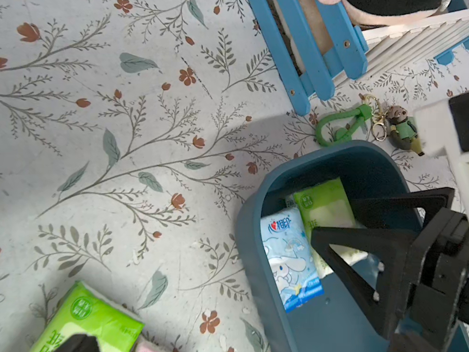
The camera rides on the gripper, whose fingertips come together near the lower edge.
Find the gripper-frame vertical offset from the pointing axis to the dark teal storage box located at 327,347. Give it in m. 0.183 metres down
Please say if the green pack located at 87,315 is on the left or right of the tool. Left
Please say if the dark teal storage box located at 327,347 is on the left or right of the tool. Right
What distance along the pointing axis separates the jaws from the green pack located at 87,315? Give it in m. 0.080 metres
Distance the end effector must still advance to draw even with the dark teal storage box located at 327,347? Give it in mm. 131 millimetres
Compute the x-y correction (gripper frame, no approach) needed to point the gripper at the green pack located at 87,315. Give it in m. 0.104 metres left; 0.082 metres down
